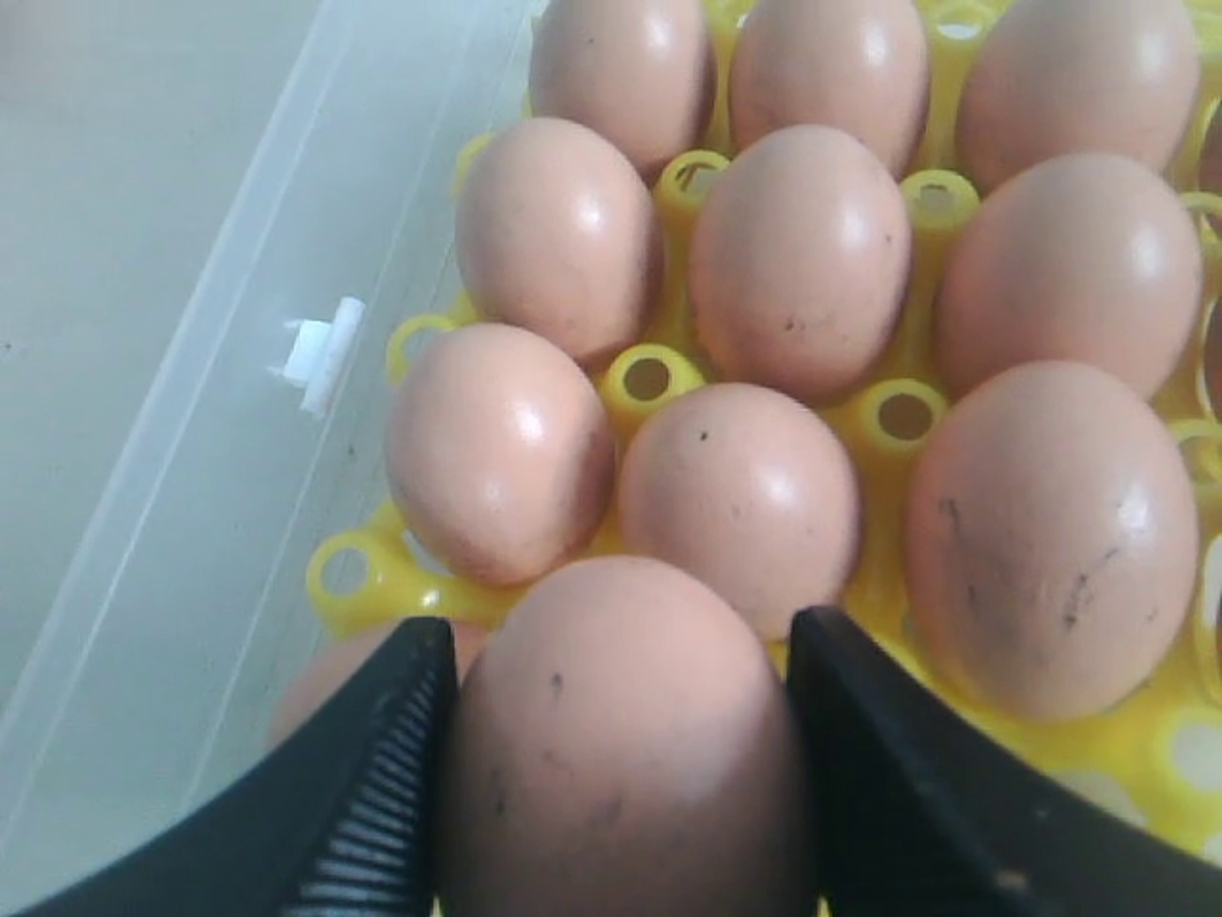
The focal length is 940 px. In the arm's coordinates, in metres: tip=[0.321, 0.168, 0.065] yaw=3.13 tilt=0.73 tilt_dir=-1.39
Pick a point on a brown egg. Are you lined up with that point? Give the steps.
Brown egg: pixel (625, 772)
Going straight down, the gripper lands at: (620, 686)
Error right in the picture ≈ 0.004 m
Error up in the picture ≈ -0.010 m
Picture right, in the arm's axes = (cos(yaw), sin(yaw)) = (cos(3.13), sin(3.13)) = (-1.000, 0.012)
Picture up, in the arm's axes = (-sin(yaw), cos(yaw)) = (-0.012, -1.000)
Move = error right × picture right + error up × picture up = 0.004 × (-1.000, 0.012) + (-0.010) × (-0.012, -1.000) = (-0.004, 0.010) m
New position = tip + move = (0.321, 0.168) + (-0.004, 0.010) = (0.317, 0.178) m
Distance to move = √((-0.004)² + 0.010²) = 0.011 m
Lined up (within 0.02 m)? 0.011 < 0.02, so yes
